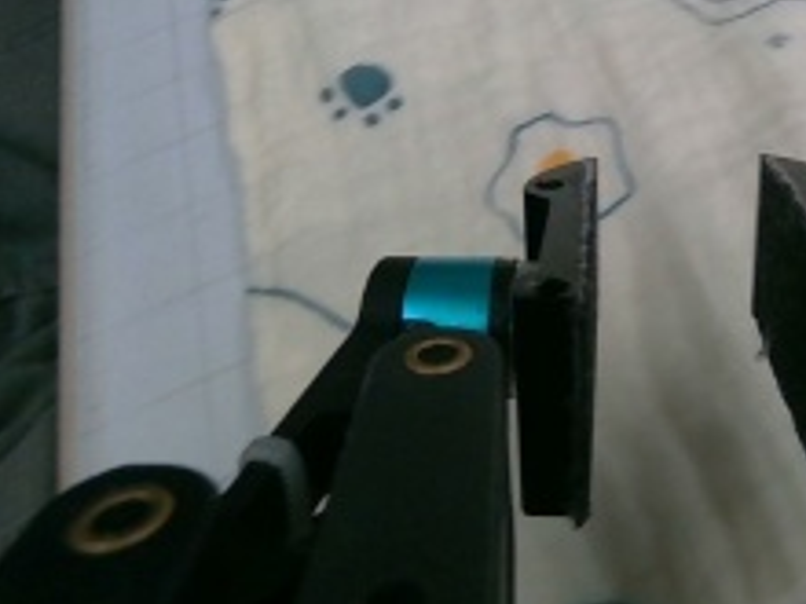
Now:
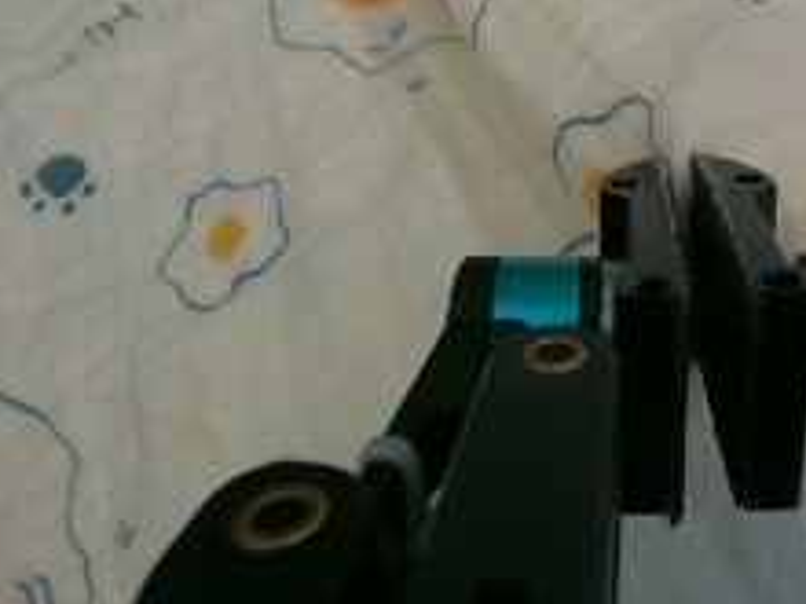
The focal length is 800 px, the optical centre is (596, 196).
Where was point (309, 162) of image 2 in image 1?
[651, 108]
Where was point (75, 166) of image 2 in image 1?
[379, 77]
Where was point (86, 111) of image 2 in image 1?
[385, 23]
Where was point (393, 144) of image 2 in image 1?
[749, 101]
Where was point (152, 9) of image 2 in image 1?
out of view
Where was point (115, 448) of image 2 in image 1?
hidden
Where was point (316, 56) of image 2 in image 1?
out of view
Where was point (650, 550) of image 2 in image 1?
out of view
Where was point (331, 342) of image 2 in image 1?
[697, 303]
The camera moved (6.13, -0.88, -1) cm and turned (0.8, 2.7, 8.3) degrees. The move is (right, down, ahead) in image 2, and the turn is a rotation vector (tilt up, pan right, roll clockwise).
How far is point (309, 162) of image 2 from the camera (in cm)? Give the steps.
Same point in image 1: (651, 108)
Lens distortion: small
With the camera's turn undone = (651, 108) rotated by (-0.8, -2.7, -8.3) degrees = (601, 115)
Shift in x = 601 − 309 = 292 px
Pixels from centre = 601 − 596 = 5 px
Depth = (focal length × move right − pixels from centre × move ahead) ÷ shift = (800 × 6.13 − 5 × (-1)) ÷ 292 = (4904 − (-5)) ÷ 292 = 4909 ÷ 292 = 16.8 cm
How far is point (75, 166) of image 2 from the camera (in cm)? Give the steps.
Same point in image 1: (379, 77)
Lens distortion: small
With the camera's turn undone = (379, 77) rotated by (-0.8, -2.7, -8.3) degrees = (324, 122)
Shift in x = 324 − 75 = 249 px
Pixels from centre = 324 − 596 = -272 px
Depth = (focal length × move right − pixels from centre × move ahead) ÷ shift = (800 × 6.13 − (-272) × (-1)) ÷ 249 = (4904 − 272) ÷ 249 = 4632 ÷ 249 = 18.6 cm
